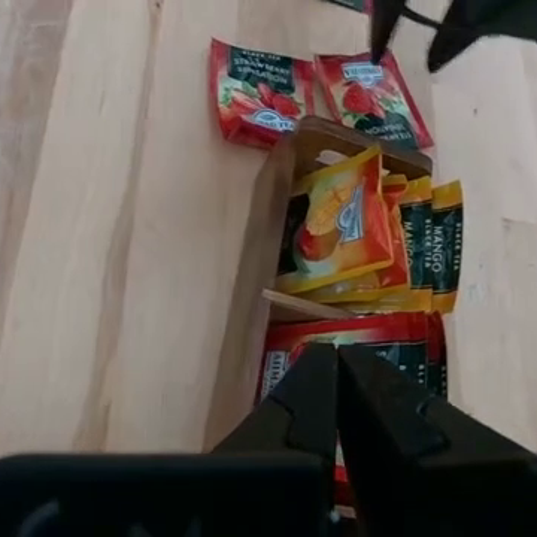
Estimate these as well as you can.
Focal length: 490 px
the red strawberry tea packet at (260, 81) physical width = 0.062 meters.
